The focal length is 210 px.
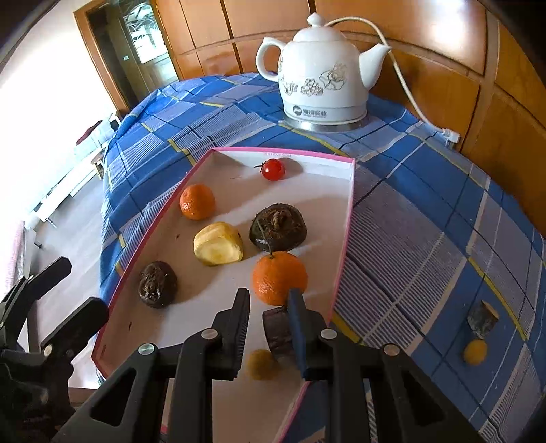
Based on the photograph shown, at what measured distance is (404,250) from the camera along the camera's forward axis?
0.565 ft

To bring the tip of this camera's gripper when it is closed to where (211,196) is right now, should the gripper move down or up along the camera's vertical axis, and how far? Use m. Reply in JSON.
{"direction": "up", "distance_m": 0.081}

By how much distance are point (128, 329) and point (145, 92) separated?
4.366m

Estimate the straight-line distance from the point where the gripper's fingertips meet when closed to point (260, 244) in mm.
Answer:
62

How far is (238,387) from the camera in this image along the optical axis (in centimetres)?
13.2

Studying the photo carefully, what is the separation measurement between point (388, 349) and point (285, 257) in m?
0.098

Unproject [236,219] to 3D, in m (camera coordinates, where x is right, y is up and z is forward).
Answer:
(-0.034, 0.019, 0.220)

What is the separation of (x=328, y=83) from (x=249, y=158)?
15.8 cm

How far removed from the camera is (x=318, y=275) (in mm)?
171

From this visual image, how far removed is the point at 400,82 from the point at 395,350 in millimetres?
451

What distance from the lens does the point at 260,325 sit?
0.157 m

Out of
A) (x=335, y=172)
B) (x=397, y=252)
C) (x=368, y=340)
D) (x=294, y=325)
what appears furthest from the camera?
(x=335, y=172)

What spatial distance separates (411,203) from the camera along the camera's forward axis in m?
0.195

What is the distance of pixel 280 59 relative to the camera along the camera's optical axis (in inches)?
9.69

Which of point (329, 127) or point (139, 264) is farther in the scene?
point (329, 127)

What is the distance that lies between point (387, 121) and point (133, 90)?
14.112ft

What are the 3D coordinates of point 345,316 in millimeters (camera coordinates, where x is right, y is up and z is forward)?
(62, -63, 153)

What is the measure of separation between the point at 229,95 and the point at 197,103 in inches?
3.92

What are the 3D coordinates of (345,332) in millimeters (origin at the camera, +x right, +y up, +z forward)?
(61, -75, 146)

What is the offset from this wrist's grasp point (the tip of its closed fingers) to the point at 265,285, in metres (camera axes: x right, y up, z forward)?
(-0.003, 0.004, 0.015)

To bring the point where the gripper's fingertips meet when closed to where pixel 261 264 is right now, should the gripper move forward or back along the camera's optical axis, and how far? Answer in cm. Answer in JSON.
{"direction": "forward", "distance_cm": 2.4}

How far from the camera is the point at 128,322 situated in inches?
6.80

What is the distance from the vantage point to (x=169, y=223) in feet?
0.730

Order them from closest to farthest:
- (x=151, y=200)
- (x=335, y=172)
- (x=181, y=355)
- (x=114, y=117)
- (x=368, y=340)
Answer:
(x=181, y=355) < (x=368, y=340) < (x=335, y=172) < (x=151, y=200) < (x=114, y=117)

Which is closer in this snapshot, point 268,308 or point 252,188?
point 268,308

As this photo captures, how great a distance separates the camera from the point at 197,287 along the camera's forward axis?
0.185 m
